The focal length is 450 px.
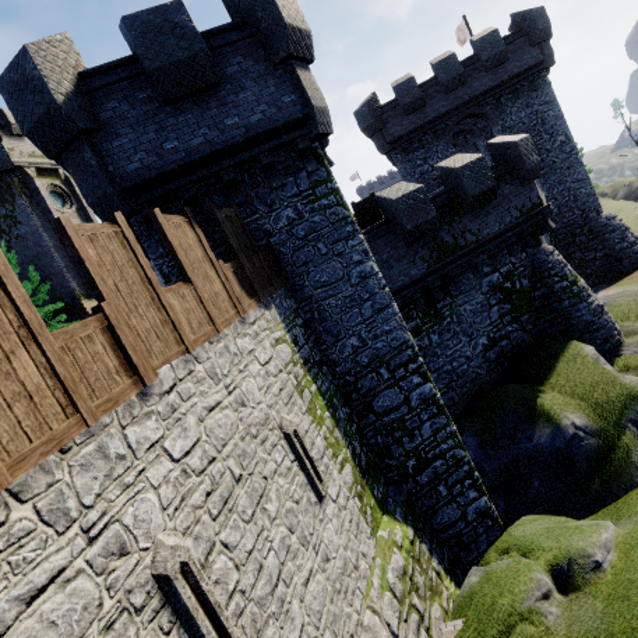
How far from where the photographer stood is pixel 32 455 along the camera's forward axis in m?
4.03

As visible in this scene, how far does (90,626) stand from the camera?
13.1 feet

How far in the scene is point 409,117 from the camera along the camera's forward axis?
26033mm

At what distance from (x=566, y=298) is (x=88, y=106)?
1827cm

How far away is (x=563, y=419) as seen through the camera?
14.6 metres

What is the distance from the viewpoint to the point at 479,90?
81.3 feet

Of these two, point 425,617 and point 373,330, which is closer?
point 425,617

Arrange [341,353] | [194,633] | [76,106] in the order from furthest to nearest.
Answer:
[341,353], [76,106], [194,633]

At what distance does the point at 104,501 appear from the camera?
450 centimetres

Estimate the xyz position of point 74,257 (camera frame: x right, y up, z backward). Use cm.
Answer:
(-286, 74, -535)

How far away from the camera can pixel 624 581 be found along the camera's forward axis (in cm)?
890

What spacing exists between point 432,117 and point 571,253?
462 inches

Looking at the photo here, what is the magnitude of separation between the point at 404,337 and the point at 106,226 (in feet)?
26.5

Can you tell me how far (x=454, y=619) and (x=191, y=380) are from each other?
27.7 feet

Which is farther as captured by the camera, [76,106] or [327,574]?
[76,106]

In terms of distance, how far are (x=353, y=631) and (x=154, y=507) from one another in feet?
15.3

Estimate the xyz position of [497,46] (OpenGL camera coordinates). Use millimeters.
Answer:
(10027, 15283, -23502)

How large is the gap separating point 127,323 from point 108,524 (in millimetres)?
2217

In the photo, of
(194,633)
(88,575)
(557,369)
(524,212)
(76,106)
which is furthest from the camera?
(524,212)

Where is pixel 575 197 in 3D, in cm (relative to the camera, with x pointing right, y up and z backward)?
(1548, 735, -2570)

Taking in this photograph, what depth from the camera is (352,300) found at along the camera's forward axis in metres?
11.6

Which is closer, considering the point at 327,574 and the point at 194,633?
the point at 194,633

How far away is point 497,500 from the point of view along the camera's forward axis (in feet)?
52.6
